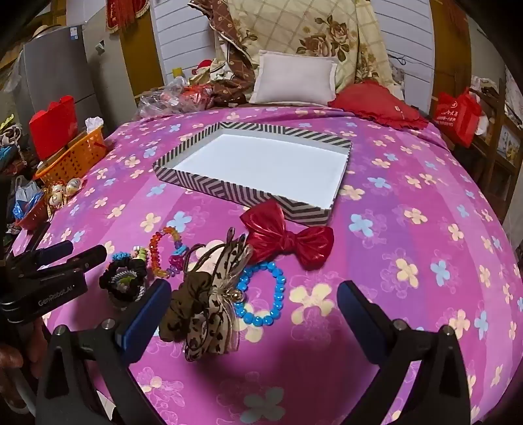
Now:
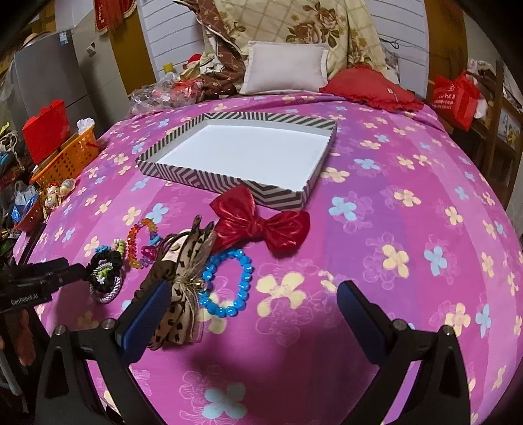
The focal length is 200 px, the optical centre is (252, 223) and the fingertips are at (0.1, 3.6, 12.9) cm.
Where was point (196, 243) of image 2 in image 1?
[231, 255]
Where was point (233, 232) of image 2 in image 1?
[265, 245]
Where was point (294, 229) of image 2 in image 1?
[321, 244]
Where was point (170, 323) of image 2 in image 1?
[211, 334]
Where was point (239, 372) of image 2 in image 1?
[274, 377]
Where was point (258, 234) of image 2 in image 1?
[290, 248]
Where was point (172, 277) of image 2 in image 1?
[208, 288]
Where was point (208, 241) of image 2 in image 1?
[245, 254]
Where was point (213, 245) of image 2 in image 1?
[250, 258]
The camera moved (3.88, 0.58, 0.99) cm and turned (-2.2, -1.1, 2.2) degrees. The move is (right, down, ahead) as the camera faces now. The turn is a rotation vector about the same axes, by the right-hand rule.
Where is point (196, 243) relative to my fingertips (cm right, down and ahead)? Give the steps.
Match in image 1: (231, 255)
Lens distortion: small
Corrected for the turn = (231, 255) rotated by (2.2, 1.1, -2.2) degrees = (236, 248)
Shift in x = 236 − 196 = 40 px
Pixels from centre = 236 − 252 = -16 px
Depth = (focal length × move right − pixels from centre × move ahead) / shift = (200 × 3.88 − (-16) × 0.99) / 40 = (776 − (-15.84)) / 40 = 791.84 / 40 = 19.8 cm
Right of the camera ≈ -5.7 cm
Down from the camera ≈ 2.0 cm
From the fingertips = (right, down, depth) − fingertips = (-5.7, 2.0, 19.8) − (0.1, 3.6, 12.9) = (-5.8, -1.6, 6.9) cm
Between the fingers? no
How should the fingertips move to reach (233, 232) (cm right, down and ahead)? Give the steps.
Match in image 1: (265, 245)
Lens distortion: small
Corrected for the turn = (265, 245) rotated by (2.2, 1.1, -2.2) degrees = (269, 237)
Shift in x = 269 − 233 = 36 px
Pixels from centre = 269 − 252 = 17 px
Depth = (focal length × move right − pixels from centre × move ahead) / shift = (200 × 3.88 − 17 × 0.99) / 36 = (776 − 16.83) / 36 = 759.17 / 36 = 21.1 cm
Right of the camera = (x − centre x) × depth / focal length = (233 − 252) × 21.1 / 200 = -2.0 cm
Down from the camera = (y − centre y) × depth / focal length = (232 − 223) × 21.1 / 200 = 0.9 cm
From the fingertips = (right, down, depth) − fingertips = (-2.0, 0.9, 21.1) − (0.1, 3.6, 12.9) = (-2.1, -2.7, 8.2) cm
Between the fingers? no
